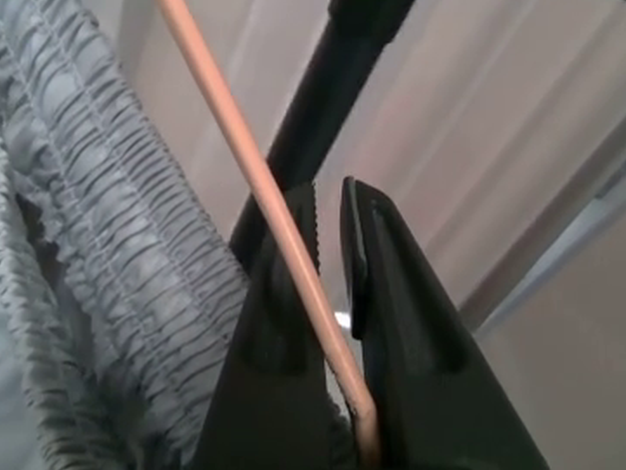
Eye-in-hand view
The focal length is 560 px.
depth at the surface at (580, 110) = 47 inches
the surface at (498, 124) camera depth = 47 inches
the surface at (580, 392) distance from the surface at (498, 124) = 22 inches
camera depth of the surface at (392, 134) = 45 inches
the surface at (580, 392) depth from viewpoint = 45 inches
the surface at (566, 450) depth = 46 inches
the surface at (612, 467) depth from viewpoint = 42 inches
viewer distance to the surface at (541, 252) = 52 inches
